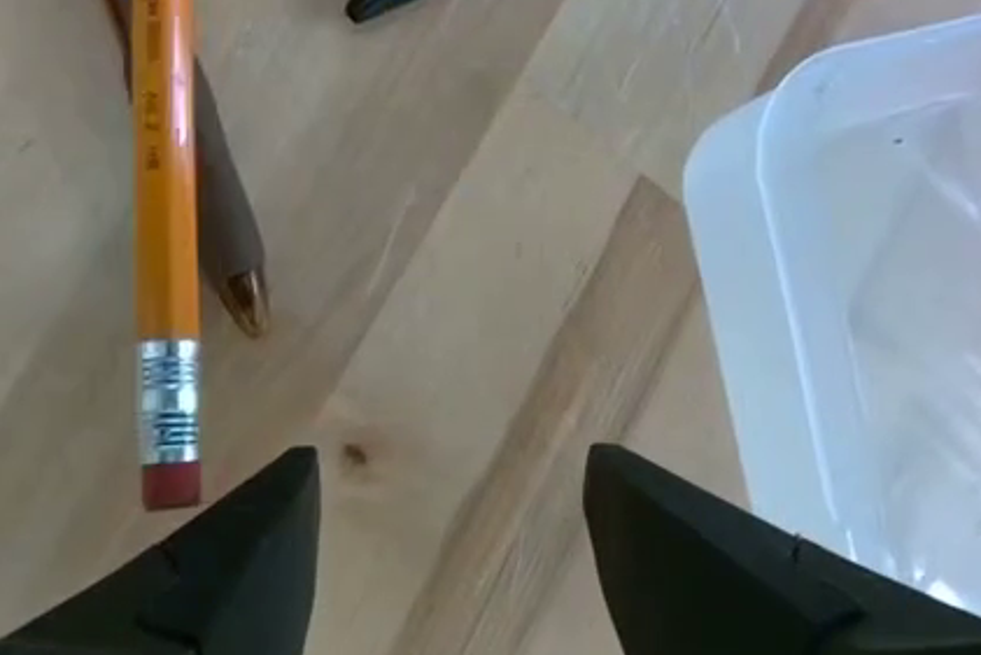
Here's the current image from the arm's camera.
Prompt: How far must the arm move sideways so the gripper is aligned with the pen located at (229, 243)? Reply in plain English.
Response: The off-center distance of the pen located at (229, 243) from the gripper centerline is 3.8 cm to the left.

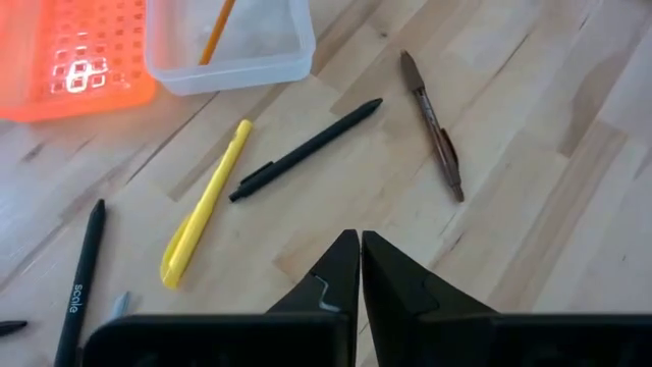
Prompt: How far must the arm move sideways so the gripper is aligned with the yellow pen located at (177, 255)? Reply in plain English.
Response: The off-center distance of the yellow pen located at (177, 255) from the gripper centerline is 11.6 cm to the left.

